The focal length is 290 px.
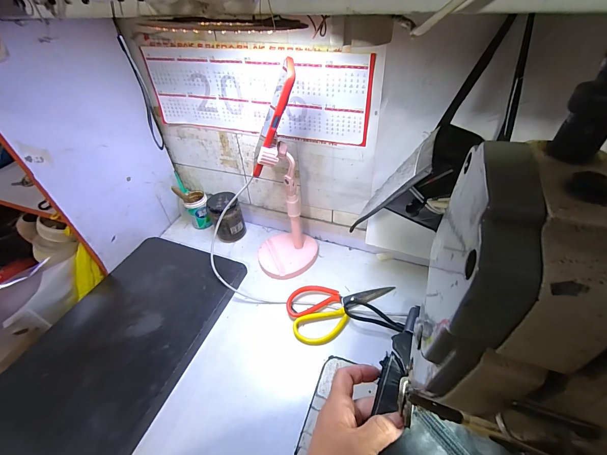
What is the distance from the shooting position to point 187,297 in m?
0.532

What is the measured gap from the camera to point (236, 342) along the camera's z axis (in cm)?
50.0

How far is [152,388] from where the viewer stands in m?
0.426

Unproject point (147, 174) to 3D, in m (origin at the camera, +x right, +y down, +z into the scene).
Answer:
(-0.342, -0.116, 0.632)

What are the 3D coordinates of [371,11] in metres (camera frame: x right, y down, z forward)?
(0.051, -0.162, 0.216)

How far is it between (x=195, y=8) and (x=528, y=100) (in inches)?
16.44

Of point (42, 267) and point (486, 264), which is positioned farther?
point (42, 267)

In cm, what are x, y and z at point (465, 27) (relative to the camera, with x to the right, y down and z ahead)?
(18.4, -22.7, 32.7)

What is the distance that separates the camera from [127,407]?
0.410 m

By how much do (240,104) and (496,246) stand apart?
1.747ft

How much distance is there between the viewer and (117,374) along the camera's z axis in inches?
17.28

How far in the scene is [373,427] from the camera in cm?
22.2

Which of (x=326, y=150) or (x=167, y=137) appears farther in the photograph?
(x=167, y=137)

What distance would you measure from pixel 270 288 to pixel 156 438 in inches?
11.03

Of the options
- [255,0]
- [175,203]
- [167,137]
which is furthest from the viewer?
[175,203]

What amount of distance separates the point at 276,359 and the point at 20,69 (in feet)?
1.826

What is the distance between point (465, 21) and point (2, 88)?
0.582 m

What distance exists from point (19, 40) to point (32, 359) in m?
0.473

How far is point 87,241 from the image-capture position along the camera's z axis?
54.6cm

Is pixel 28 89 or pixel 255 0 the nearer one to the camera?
pixel 255 0

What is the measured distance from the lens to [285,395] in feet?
1.424

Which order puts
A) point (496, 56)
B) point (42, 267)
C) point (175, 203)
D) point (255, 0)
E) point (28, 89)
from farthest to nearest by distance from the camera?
1. point (175, 203)
2. point (42, 267)
3. point (28, 89)
4. point (496, 56)
5. point (255, 0)

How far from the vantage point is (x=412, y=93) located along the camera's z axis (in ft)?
1.324
